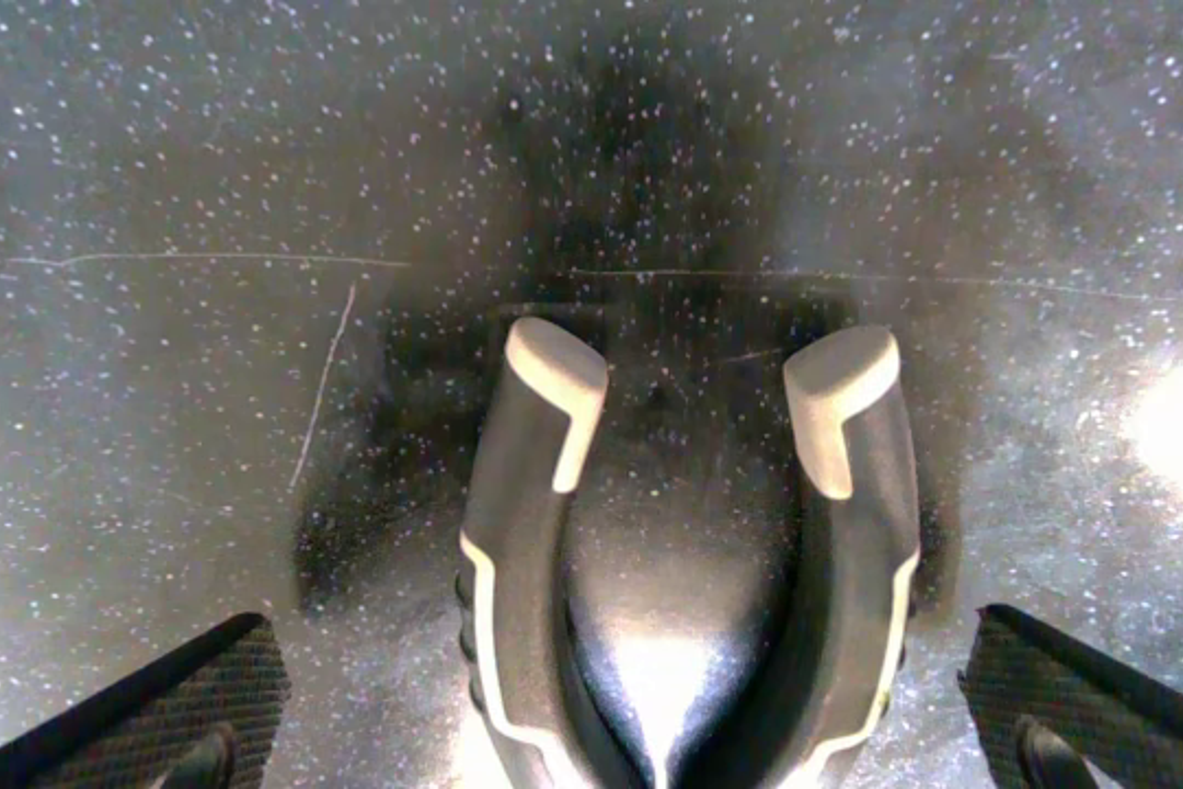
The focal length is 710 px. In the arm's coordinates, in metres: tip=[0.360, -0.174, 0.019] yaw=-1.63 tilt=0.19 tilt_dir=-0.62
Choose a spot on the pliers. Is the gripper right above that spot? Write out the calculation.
Pliers: pixel (557, 546)
Where the gripper would land: (606, 624)
Error right in the image ≈ -0.006 m
Error up in the image ≈ 0.020 m
Image right, in the arm's axes = (cos(yaw), sin(yaw)) = (cos(-1.63), sin(-1.63)) = (-0.059, -0.998)
Image up, in the arm's axes = (-sin(yaw), cos(yaw)) = (0.998, -0.059)
Move = error right * image right + error up * image up = -0.006 * (-0.059, -0.998) + 0.020 * (0.998, -0.059) = (0.020, 0.005) m
New position = tip + move = (0.360, -0.174) + (0.020, 0.005) = (0.380, -0.169) m
Length of the move = sqrt(0.020^2 + 0.005^2) = 0.021 m
Lined up (within 0.02 m)? 0.021 >= 0.02, so no
